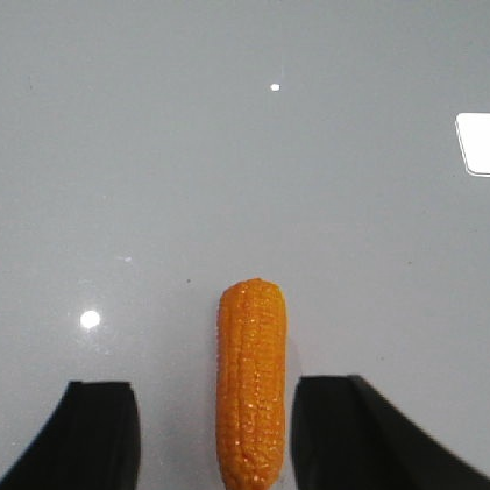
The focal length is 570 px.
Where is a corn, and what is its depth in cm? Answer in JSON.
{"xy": [250, 390], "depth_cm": 31.9}
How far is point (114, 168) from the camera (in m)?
0.479
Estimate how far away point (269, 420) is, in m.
0.310
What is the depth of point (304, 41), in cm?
57.9
